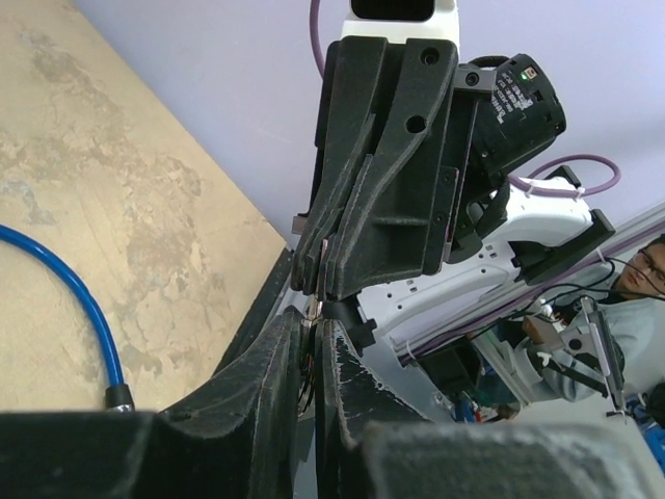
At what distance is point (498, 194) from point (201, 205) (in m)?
0.461

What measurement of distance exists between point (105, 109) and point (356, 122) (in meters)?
0.565

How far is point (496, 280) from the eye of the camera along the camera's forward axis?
1.748 feet

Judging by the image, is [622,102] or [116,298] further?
[622,102]

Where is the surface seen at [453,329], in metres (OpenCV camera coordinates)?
(0.237, 0.156, 0.872)

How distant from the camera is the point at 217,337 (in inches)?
21.87

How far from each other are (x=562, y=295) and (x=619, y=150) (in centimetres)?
30.7

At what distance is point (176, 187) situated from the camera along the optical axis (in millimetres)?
650

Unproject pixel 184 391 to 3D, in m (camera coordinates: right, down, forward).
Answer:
(-0.159, 0.152, 0.475)

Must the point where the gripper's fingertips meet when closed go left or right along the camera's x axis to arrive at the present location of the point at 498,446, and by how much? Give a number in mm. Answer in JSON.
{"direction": "right", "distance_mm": 20}

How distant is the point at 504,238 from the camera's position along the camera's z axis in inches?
17.01

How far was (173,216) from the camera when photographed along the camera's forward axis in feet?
2.003

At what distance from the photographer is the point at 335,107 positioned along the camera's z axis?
185 millimetres

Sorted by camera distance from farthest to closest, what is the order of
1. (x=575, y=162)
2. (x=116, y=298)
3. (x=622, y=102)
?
(x=575, y=162) → (x=622, y=102) → (x=116, y=298)

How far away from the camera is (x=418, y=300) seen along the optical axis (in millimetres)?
538

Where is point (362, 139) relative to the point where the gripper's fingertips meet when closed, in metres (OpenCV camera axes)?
(0.019, -0.068, 0.026)

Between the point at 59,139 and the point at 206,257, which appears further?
the point at 206,257

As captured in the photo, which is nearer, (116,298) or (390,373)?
(116,298)

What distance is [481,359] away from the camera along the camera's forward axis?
139.5cm

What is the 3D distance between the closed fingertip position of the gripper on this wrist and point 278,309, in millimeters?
546

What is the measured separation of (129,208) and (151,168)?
9.8 centimetres

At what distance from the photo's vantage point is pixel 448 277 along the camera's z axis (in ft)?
1.761

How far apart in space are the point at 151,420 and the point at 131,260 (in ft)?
1.731

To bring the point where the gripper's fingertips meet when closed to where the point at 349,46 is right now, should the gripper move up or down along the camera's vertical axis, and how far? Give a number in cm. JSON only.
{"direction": "up", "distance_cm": 11.4}

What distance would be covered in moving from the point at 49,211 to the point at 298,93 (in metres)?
0.431

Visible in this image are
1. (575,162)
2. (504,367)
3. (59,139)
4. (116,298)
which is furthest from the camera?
(504,367)

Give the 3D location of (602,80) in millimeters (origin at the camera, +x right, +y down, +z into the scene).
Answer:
(398, -249, 654)
